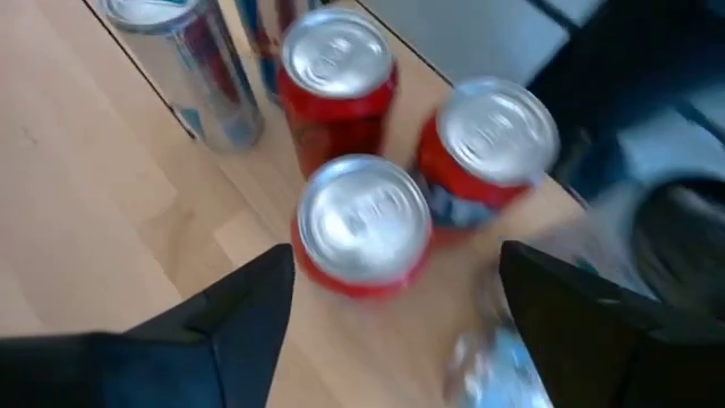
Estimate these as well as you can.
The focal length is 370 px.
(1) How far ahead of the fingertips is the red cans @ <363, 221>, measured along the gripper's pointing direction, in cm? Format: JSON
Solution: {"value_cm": 4.1}
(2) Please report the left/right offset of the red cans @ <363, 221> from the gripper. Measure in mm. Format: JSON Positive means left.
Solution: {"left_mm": 11}
